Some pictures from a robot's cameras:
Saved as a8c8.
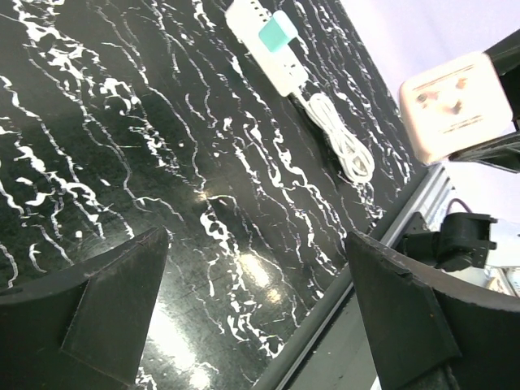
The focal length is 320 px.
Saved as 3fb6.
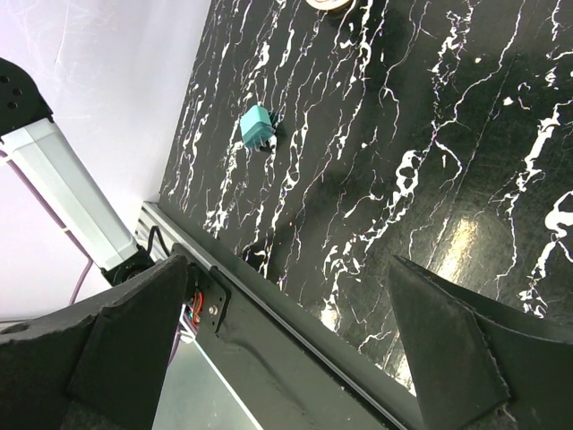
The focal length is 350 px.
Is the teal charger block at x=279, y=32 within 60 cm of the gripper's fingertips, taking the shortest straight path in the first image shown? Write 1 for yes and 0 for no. 1
